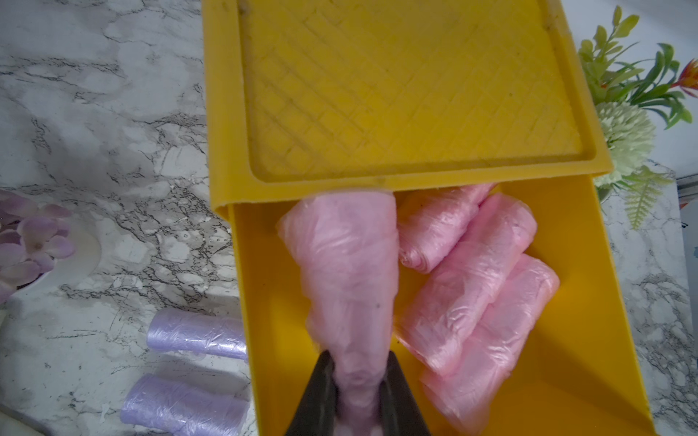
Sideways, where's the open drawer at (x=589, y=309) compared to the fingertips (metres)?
The sideways correction needed to align the end effector with the open drawer at (x=589, y=309) is 0.137 metres right.
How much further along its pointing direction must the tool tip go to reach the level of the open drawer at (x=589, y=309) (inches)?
In the gripper's forward direction, the gap from the tips to the open drawer at (x=589, y=309) measures 1.7 inches.
